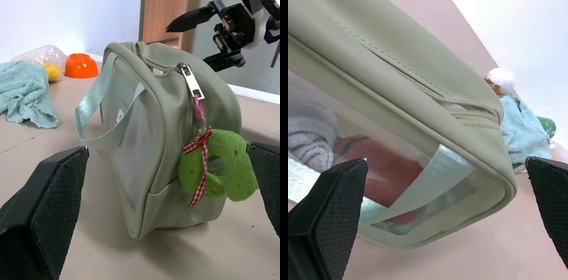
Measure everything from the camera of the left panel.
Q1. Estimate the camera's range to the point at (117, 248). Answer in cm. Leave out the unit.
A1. 21.7

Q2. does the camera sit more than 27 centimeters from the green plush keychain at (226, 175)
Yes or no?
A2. no

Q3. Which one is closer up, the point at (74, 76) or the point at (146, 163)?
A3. point at (146, 163)

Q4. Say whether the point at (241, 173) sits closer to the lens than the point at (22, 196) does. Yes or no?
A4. no

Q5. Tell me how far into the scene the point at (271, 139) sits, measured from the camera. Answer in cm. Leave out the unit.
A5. 42.1

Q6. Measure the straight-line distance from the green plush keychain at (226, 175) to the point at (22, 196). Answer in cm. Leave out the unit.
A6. 13.4

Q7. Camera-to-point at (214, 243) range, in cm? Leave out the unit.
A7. 22.7

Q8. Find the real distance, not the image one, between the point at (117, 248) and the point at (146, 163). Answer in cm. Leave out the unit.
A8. 9.7

